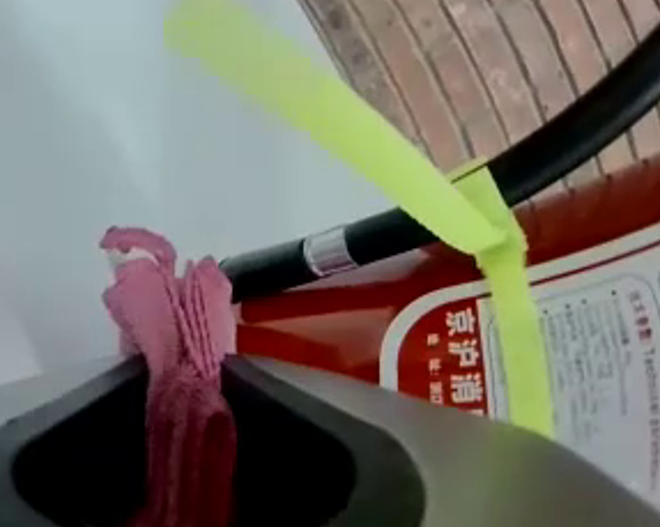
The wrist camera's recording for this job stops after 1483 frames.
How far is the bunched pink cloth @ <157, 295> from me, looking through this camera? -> 9.8 cm.
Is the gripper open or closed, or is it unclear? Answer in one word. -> Unclear
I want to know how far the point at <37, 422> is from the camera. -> 5.5 cm.
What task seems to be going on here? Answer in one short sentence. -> The task isn't clear, but it may involve handling the strips of material near the red object.
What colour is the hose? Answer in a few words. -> Black, with a silvery band
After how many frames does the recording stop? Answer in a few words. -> 1483 frames
